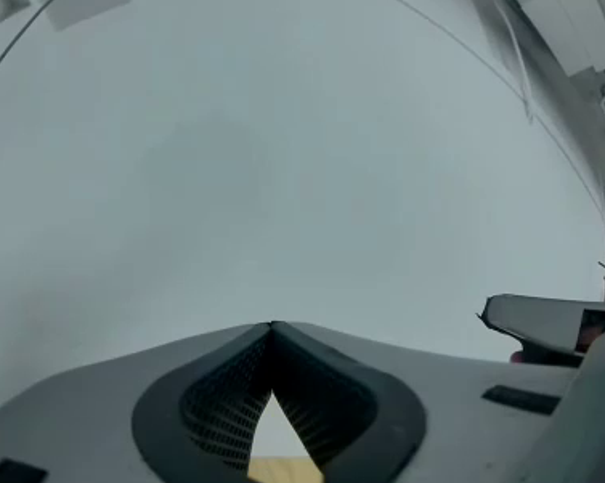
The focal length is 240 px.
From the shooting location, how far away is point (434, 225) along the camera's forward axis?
1.894 feet

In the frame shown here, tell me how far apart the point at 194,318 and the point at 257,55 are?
0.54 metres

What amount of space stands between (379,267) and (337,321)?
0.14 meters

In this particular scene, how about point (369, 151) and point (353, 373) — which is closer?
point (353, 373)

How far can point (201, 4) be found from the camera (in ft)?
1.19

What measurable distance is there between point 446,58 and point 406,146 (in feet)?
1.65

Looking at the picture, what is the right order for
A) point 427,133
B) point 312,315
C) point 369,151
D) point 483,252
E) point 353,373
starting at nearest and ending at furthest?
point 353,373
point 312,315
point 369,151
point 427,133
point 483,252

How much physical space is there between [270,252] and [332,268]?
0.420ft

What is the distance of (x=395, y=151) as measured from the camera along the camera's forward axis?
53.9 cm

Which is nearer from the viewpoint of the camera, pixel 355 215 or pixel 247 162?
pixel 247 162

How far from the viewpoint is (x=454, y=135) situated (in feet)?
2.07

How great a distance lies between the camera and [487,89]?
29.56 inches

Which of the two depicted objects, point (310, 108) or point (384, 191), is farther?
point (384, 191)

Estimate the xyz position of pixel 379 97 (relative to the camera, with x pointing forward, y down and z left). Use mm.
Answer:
(530, -354, -202)

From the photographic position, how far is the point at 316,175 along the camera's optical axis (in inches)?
18.14

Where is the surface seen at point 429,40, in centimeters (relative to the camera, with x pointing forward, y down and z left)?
(63.7, -68.2, -47.6)

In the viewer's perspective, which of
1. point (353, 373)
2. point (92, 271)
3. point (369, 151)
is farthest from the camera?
point (369, 151)

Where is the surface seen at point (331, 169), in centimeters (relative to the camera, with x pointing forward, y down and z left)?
(47.3, -14.4, -6.0)

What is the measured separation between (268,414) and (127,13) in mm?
890

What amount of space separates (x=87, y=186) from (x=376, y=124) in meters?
0.61

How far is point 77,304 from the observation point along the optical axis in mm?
305

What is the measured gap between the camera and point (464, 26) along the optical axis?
765mm

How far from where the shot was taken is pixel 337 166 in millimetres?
479
